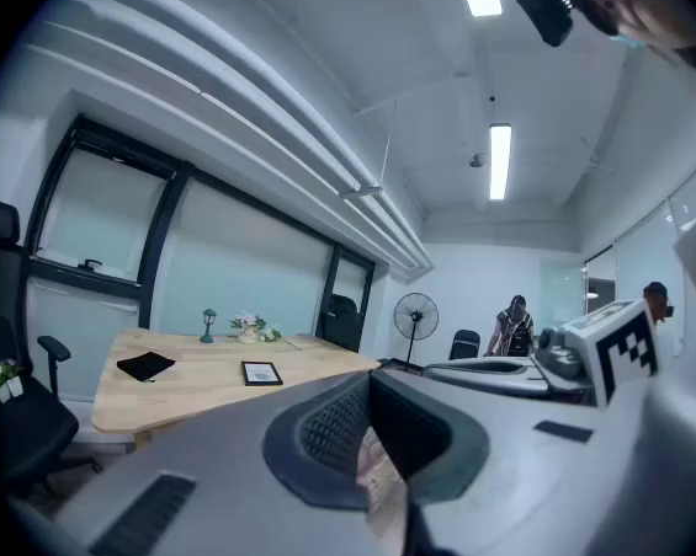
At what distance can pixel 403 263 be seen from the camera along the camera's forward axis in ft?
10.642

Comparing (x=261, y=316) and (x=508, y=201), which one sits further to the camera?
(x=508, y=201)

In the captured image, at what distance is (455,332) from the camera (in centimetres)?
281.2

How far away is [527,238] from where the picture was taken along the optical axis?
231.3 cm

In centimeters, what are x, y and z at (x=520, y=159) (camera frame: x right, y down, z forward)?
(232.3, -166.7, 163.2)

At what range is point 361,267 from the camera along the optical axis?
2773 millimetres

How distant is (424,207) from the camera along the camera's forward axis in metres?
3.532

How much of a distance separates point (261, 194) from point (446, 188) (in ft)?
9.650

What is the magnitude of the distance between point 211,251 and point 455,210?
3927 millimetres

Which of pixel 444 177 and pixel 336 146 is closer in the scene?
pixel 336 146

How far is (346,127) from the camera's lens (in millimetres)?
1618

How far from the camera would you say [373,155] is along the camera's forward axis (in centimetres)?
204.8

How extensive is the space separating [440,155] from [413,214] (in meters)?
1.192

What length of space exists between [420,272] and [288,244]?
2.594 m

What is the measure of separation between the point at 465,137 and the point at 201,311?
330.0 cm

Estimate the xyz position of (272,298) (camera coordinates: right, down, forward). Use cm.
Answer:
(-72.6, 19.5, 172.9)

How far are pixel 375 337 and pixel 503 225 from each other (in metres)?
3.043

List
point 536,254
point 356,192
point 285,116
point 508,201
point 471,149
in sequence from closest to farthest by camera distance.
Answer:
point 285,116 → point 356,192 → point 471,149 → point 536,254 → point 508,201

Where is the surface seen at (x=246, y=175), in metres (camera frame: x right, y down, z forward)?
(-0.688, -0.684, 1.081)

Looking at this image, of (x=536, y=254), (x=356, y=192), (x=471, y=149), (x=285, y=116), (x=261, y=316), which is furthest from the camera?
(x=536, y=254)

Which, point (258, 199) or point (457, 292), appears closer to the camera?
point (258, 199)

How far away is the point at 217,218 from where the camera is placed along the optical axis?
126.3 cm

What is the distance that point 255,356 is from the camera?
0.907 m
